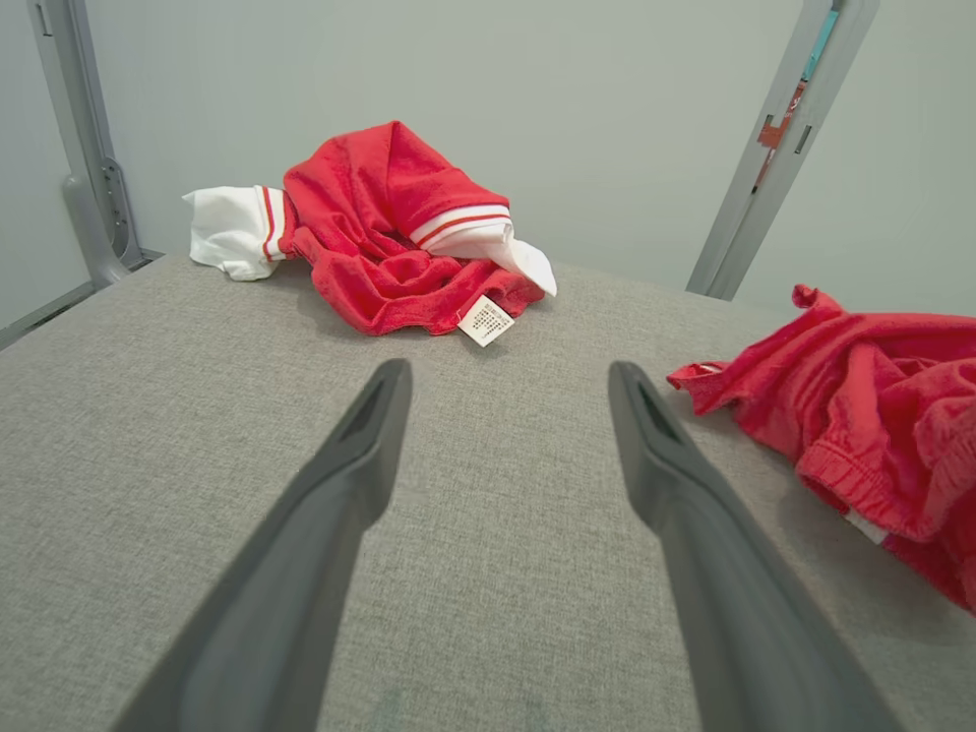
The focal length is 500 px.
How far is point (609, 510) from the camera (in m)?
0.228
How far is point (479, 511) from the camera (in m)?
0.218
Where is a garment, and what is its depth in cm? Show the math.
Position in the image: (383, 215)
Edges: (226, 271), (507, 207)
Size in pixels = √((507 − 226)² + (271 − 207)²) = 288 px
Physical size ≈ 19.9 cm
Distance = focal length × physical size / size in pixels = 500 × 19.9 / 288 = 34.5 cm
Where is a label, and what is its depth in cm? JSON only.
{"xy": [487, 321], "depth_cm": 30.1}
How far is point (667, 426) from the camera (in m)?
0.084
